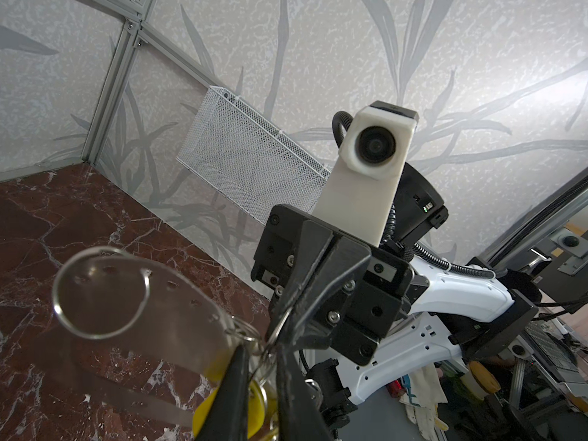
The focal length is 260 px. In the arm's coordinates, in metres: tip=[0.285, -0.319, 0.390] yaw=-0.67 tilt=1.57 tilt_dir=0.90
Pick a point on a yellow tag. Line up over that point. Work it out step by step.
Yellow tag: at (255, 416)
Where the gripper would land: (260, 360)
Error right in the image ≈ 0.001 m
Error up in the image ≈ -0.016 m
Image right, in the arm's axes = (cos(yaw), sin(yaw)) = (cos(-0.67), sin(-0.67)) = (0.784, -0.621)
Image up, in the arm's axes = (-sin(yaw), cos(yaw)) = (0.621, 0.784)
Move = error right × image right + error up × image up = 0.001 × (0.784, -0.621) + (-0.016) × (0.621, 0.784) = (-0.009, -0.013) m
New position = tip + move = (0.285, -0.319) + (-0.009, -0.013) = (0.276, -0.332) m
Distance to move = √((-0.009)² + (-0.013)²) = 0.016 m
Lined up already (within 0.02 m)? 0.016 < 0.02, so yes
